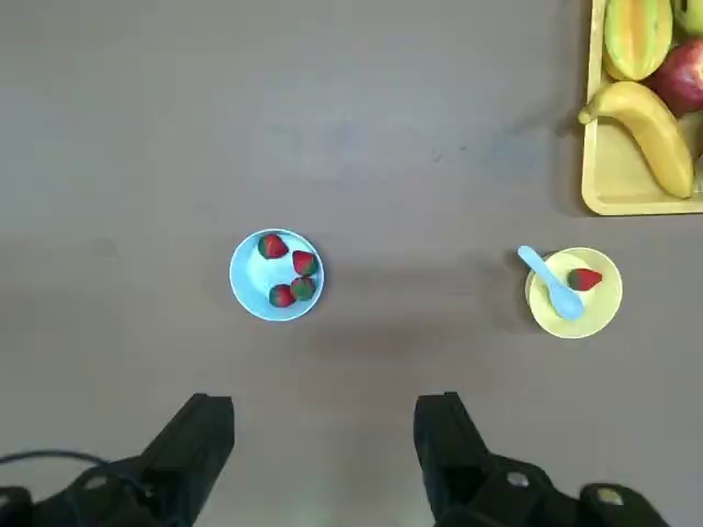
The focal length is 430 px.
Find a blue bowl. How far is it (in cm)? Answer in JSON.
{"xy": [277, 275], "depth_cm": 57.6}
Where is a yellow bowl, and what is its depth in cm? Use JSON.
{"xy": [575, 291], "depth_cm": 57.0}
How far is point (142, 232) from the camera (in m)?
0.577
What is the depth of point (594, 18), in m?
0.495
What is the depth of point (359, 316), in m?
0.595
